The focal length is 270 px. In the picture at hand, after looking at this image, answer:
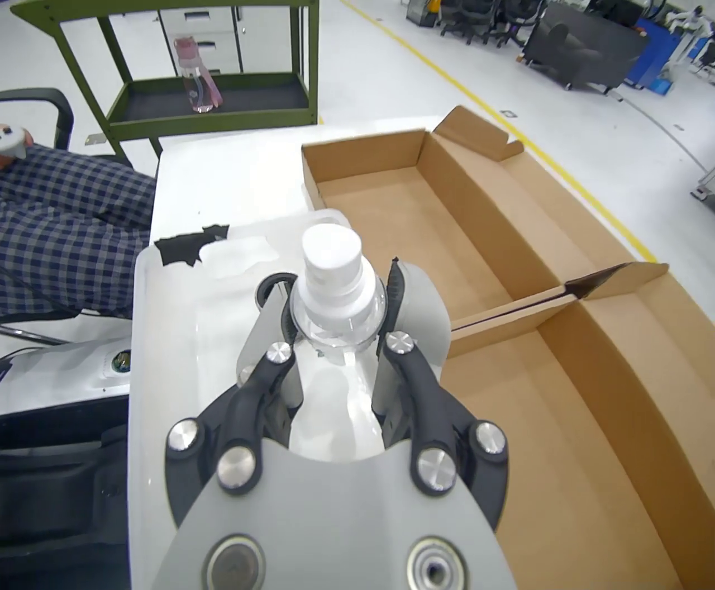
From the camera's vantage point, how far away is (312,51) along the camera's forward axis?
709 mm

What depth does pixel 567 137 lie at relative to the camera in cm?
182.1

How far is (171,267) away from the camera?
0.814 ft

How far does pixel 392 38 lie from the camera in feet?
8.873

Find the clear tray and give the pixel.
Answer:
(162, 336)

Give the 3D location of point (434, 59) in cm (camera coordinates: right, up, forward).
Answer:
(78.0, 214.2, 244.4)

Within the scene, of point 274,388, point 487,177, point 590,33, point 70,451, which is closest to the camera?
point 274,388

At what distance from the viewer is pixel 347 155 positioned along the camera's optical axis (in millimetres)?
408

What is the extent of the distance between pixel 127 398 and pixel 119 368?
0.057 metres

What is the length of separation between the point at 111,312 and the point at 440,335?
2.062ft

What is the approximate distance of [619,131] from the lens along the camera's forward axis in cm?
198.0

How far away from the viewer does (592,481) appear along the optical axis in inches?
9.24

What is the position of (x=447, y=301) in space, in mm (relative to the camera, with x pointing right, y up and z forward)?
(117, -23, 331)

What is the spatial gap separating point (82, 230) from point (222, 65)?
1.514 meters

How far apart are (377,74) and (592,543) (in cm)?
276.6

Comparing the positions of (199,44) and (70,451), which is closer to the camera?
(70,451)

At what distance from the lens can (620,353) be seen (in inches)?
9.31

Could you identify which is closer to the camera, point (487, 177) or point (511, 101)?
point (487, 177)
